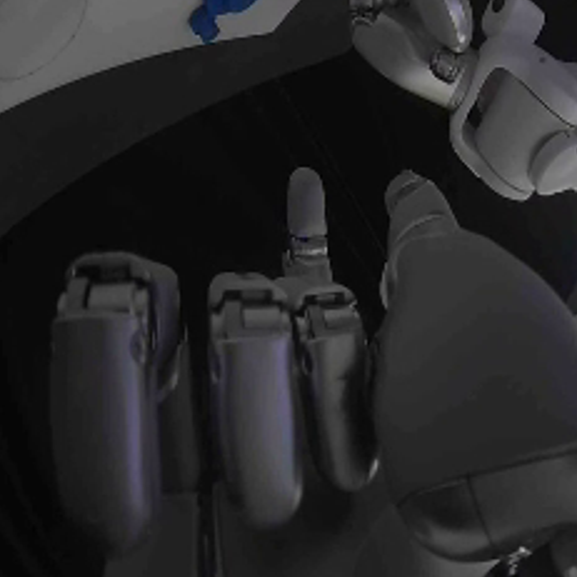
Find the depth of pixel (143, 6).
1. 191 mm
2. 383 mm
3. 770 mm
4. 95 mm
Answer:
1. 191 mm
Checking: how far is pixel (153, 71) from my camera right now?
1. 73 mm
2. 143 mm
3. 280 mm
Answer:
3. 280 mm
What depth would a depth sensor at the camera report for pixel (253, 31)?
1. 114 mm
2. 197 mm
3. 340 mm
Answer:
3. 340 mm
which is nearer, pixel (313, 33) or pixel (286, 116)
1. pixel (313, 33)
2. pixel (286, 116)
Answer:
1. pixel (313, 33)
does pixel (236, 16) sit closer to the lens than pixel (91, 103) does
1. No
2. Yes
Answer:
1. No
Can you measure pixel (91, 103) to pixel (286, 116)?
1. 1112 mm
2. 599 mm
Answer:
2. 599 mm
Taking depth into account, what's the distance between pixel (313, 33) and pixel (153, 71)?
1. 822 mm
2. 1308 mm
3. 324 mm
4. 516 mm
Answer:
3. 324 mm
